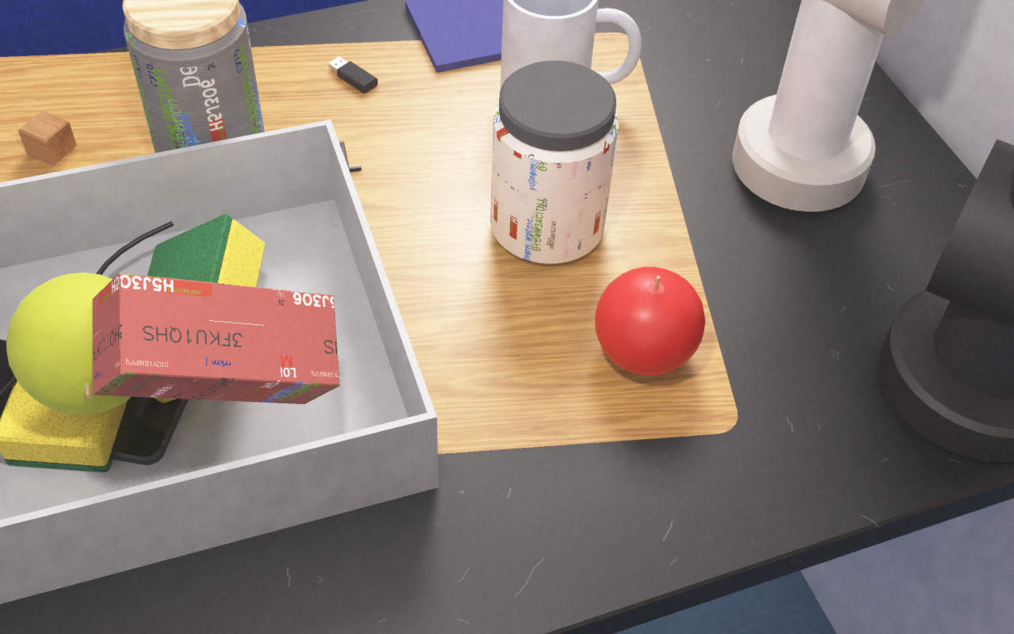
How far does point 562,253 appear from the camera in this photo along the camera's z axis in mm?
844

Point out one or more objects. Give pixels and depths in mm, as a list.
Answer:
- jar (193, 70): 787 mm

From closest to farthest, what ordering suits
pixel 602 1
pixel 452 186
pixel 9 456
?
pixel 9 456 → pixel 452 186 → pixel 602 1

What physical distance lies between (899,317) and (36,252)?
1.916 ft

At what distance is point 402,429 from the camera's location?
679 mm

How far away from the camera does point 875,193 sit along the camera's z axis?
3.001 feet

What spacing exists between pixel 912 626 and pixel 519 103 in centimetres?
73.4

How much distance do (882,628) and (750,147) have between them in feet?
2.049

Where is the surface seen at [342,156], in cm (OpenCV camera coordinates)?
(-11.0, -10.7, 81.3)

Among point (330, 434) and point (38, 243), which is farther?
point (38, 243)

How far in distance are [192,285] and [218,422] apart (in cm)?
13.8

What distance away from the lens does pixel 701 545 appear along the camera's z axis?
0.720 meters

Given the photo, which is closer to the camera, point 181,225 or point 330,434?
point 330,434

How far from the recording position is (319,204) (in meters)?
0.884

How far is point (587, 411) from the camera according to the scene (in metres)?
0.778

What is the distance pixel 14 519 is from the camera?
24.85 inches

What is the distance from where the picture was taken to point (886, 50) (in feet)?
3.315

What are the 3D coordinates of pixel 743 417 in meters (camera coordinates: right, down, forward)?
(0.152, 0.064, 0.780)
